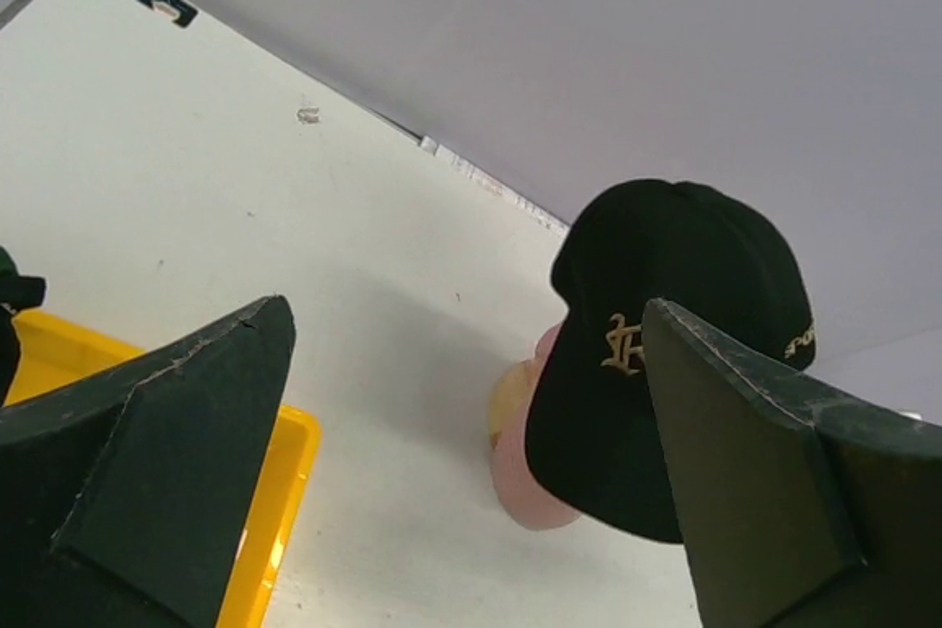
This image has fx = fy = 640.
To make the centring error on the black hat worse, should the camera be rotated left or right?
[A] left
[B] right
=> A
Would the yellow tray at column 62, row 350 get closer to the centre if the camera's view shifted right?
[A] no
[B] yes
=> A
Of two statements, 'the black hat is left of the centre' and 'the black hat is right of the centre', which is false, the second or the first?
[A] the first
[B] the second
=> A
